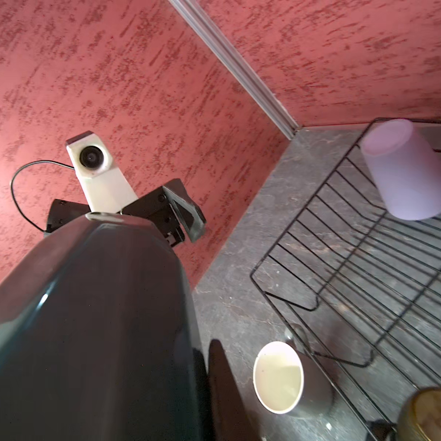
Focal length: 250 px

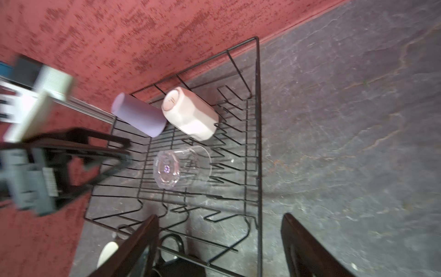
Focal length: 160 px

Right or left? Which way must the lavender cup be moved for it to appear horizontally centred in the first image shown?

left

